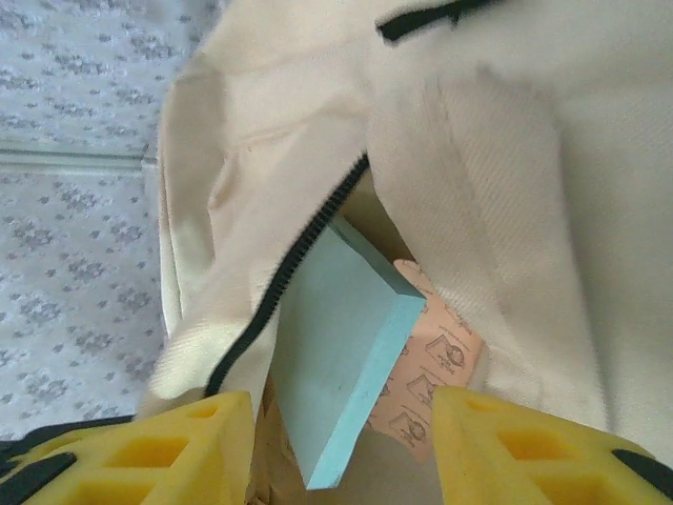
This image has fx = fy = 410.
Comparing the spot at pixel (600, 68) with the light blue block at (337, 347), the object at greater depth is the light blue block at (337, 347).
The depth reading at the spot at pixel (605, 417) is 10.1 centimeters.
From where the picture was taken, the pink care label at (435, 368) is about 15.3 centimeters away.
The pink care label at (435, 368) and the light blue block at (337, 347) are 4.2 centimeters apart.
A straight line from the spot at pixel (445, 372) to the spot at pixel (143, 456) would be 10.8 centimeters long.
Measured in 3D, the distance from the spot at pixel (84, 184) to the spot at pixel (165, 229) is 55.9 centimeters.
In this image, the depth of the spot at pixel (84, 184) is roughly 67.4 centimeters.
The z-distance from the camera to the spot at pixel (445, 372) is 15.0 centimeters.
